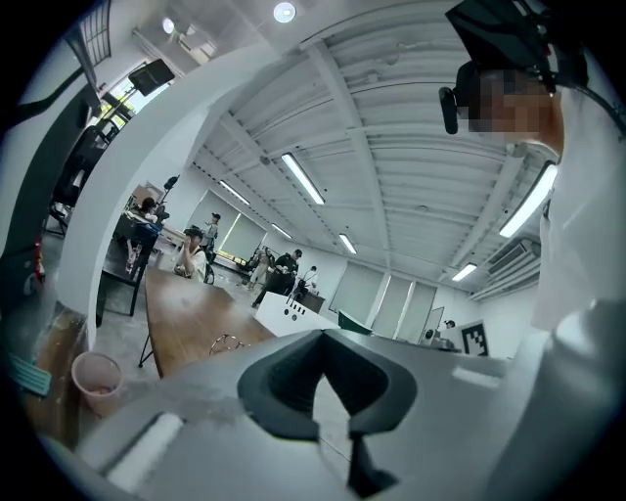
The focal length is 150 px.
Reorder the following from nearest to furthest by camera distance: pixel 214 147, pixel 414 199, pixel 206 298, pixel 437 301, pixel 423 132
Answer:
pixel 206 298 → pixel 423 132 → pixel 414 199 → pixel 214 147 → pixel 437 301

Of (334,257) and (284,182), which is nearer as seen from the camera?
(284,182)

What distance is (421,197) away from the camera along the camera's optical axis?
1.96 m

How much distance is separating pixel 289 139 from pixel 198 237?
1998 millimetres

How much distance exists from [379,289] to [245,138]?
5.07 metres

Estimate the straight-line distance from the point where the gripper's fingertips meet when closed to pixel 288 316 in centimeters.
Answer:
262.1

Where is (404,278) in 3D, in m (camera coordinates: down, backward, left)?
(0.794, -4.365, -2.814)

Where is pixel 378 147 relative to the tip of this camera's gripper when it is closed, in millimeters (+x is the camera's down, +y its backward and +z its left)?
(-1418, -1459, -762)

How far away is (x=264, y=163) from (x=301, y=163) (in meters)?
0.66

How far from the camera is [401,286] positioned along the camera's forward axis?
4.32 metres

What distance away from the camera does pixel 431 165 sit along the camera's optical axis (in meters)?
1.42

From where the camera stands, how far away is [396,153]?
5.004 ft

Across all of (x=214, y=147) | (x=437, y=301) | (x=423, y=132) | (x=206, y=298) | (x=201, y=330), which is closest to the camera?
(x=201, y=330)

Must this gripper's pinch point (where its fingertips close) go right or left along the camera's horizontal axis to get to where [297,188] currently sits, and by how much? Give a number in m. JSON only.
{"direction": "left", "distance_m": 0.466}

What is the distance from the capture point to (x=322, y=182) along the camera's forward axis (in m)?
2.74

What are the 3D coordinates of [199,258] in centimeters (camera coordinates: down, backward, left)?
(6.2, -157.9, 150.2)

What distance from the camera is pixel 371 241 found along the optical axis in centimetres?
411.7

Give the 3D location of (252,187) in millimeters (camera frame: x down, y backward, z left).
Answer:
(-2017, -4037, 1958)

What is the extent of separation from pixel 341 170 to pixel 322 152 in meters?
0.44

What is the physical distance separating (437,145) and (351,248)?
3385mm

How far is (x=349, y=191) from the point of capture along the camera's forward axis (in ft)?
8.72

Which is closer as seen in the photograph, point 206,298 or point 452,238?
point 206,298

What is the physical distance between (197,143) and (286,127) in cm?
240.1

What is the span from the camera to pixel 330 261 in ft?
16.75

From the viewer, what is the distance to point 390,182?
6.630 ft

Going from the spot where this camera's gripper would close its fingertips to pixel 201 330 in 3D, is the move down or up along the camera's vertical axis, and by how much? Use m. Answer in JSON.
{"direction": "down", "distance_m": 0.246}

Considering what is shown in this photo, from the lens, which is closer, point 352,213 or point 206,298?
point 206,298
